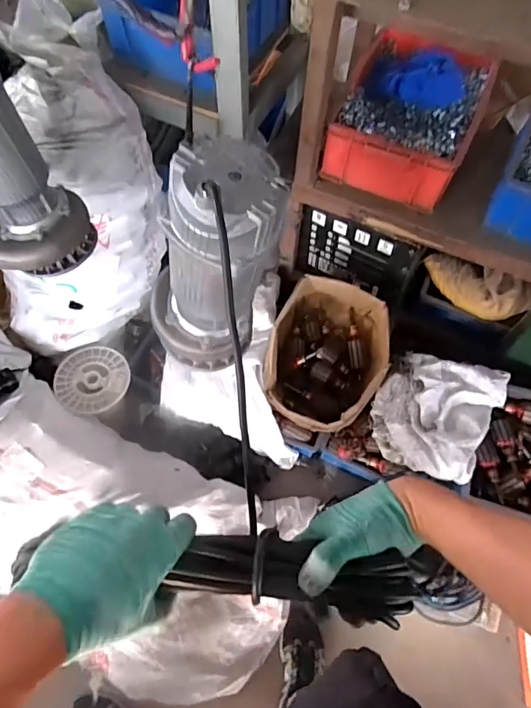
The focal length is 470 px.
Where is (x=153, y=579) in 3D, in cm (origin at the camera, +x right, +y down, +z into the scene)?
(-9.1, 18.3, 38.5)

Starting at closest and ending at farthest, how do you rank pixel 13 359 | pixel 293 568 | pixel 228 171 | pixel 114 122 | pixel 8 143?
pixel 293 568
pixel 228 171
pixel 8 143
pixel 114 122
pixel 13 359

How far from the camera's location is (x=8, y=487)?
3.627 ft

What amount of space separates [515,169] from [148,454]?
111.0cm

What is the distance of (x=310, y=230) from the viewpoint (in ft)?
4.392

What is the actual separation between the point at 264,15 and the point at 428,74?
0.391m

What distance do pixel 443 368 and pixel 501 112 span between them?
83.9cm

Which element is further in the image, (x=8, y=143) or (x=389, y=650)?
(x=389, y=650)

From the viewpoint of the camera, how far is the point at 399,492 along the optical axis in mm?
446

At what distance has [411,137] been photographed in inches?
40.91

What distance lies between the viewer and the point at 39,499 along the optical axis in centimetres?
112.6

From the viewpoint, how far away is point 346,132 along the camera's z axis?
1034 mm

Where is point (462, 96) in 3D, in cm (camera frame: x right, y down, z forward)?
(45.8, -60.0, 110.5)

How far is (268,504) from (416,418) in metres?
0.484

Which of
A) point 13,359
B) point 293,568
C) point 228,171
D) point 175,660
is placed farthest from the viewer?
point 13,359

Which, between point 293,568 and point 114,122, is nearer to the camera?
point 293,568

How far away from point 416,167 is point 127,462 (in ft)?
3.273

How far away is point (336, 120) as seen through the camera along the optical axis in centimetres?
104.0

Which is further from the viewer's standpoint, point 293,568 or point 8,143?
point 8,143

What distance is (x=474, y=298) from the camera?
4.067ft

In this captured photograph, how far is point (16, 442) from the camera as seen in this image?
1.156 meters

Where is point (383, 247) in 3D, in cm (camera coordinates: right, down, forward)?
(30.5, -27.7, 123.1)

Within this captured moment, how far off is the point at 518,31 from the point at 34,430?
4.214ft
